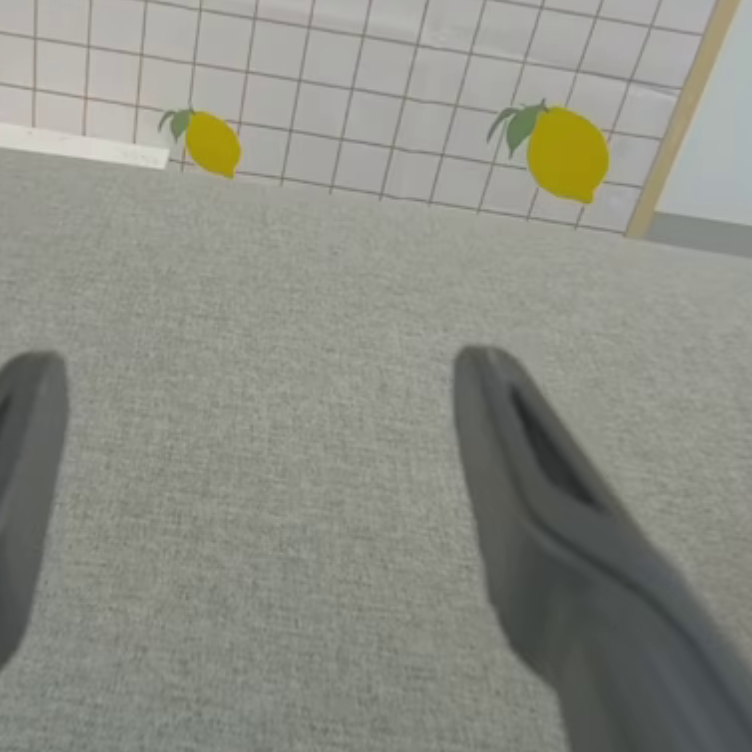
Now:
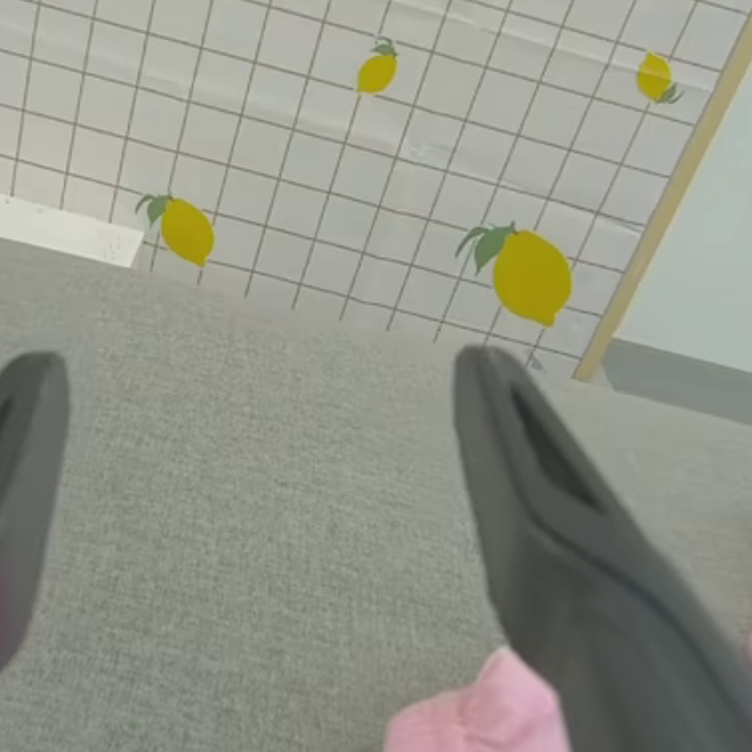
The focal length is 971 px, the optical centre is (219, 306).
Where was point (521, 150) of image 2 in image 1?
[546, 23]
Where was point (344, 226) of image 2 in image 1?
[370, 122]
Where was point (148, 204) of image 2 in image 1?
[170, 120]
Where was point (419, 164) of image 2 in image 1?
[442, 49]
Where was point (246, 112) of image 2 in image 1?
[259, 14]
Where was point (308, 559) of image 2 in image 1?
[361, 417]
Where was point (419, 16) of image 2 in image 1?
out of view
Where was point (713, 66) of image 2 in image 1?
out of view
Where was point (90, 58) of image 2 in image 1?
out of view
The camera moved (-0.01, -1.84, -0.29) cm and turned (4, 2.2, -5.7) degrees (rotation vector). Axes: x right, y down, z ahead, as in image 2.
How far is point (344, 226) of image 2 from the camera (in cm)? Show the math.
Same point in image 1: (370, 122)
Lens distortion: small
With the camera's turn undone = (370, 122) rotated by (-4, -2.2, 5.7) degrees = (345, 206)
Parallax in y = 206 − 226 = -20 px
Pixels from centre = 206 − 306 = -100 px
Depth = (focal length × move down − pixels from centre × move ahead) ÷ parallax = (971 × (-1.84) − (-100) × (-0.29)) ÷ (-20) = (-1786.64 − 29) ÷ (-20) = -1815.64 ÷ (-20) = 90.8 cm
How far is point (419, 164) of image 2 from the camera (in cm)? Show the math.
Same point in image 1: (442, 49)
Lens distortion: small
With the camera's turn undone = (442, 49) rotated by (-4, -2.2, 5.7) degrees = (421, 143)
Parallax in y = 143 − 164 = -21 px
Pixels from centre = 143 − 306 = -163 px
Depth = (focal length × move down − pixels from centre × move ahead) ÷ parallax = (971 × (-1.84) − (-163) × (-0.29)) ÷ (-21) = (-1786.64 − 47.27) ÷ (-21) = -1833.91 ÷ (-21) = 87.3 cm
